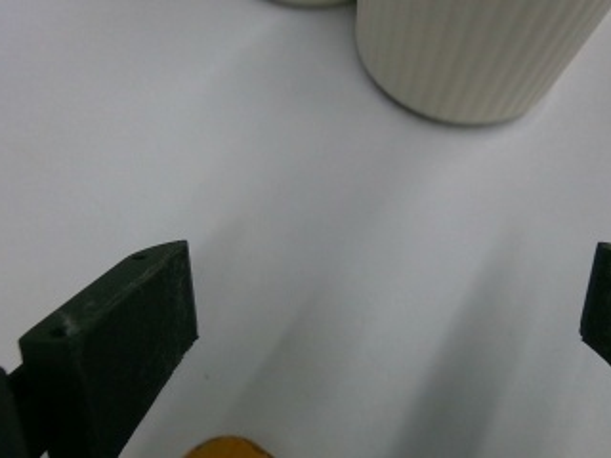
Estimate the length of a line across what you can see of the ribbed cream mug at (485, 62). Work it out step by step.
Real span ≈ 7.5 cm
Edges: (361, 62), (569, 62)
Span in the image = 569 - 361 = 208 px
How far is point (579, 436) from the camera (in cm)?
12.0
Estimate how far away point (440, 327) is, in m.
0.131
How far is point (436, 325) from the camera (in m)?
0.131
